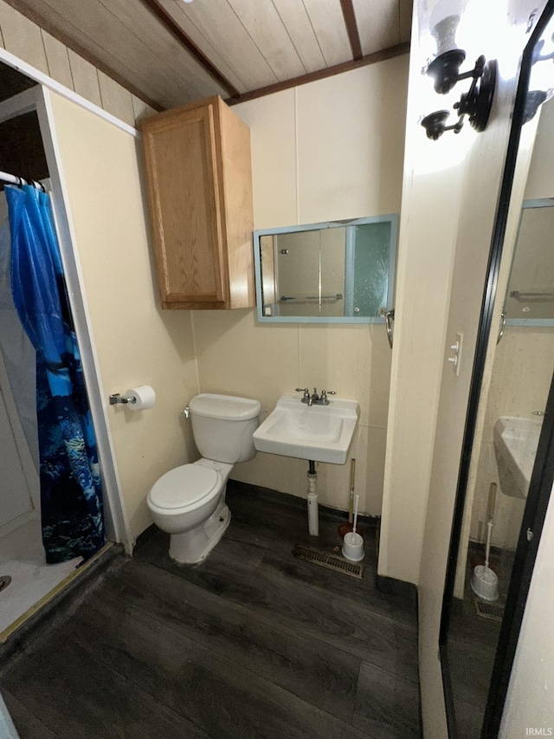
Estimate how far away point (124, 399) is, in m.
1.470
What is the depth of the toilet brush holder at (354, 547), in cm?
155.5
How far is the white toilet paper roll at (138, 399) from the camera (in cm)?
149.4
